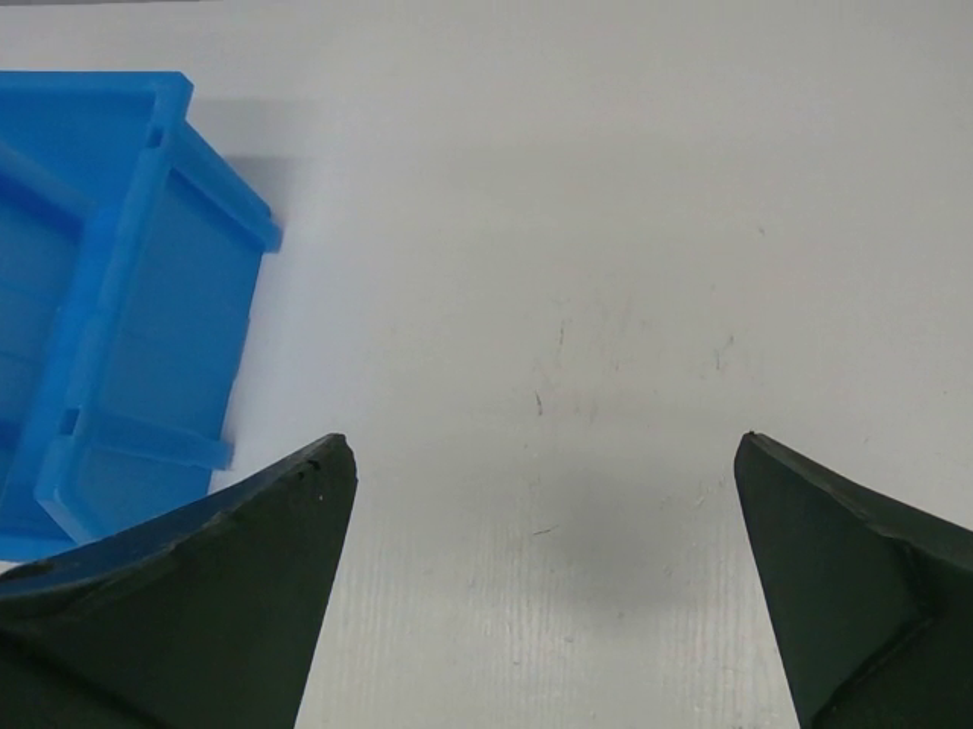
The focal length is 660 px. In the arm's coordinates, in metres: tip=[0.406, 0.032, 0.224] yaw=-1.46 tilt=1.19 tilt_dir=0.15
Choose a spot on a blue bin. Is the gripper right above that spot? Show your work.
Blue bin: at (93, 231)
Where the gripper would land: (594, 518)
Offset right in the image ≈ -0.321 m
Offset up in the image ≈ 0.184 m
Image right, in the arm's axes = (cos(yaw), sin(yaw)) = (cos(-1.46), sin(-1.46)) = (0.111, -0.994)
Image up, in the arm's axes = (-sin(yaw), cos(yaw)) = (0.994, 0.111)
Move = offset right · image right + offset up · image up = -0.321 · (0.111, -0.994) + 0.184 · (0.994, 0.111) = (0.147, 0.339) m
Goal = tip + move = (0.406, 0.032) + (0.147, 0.339) = (0.553, 0.371) m
Length of the move = √(0.147² + 0.339²) = 0.369 m
Lined up (within 0.02 m)? 0.369 ≥ 0.02, so no
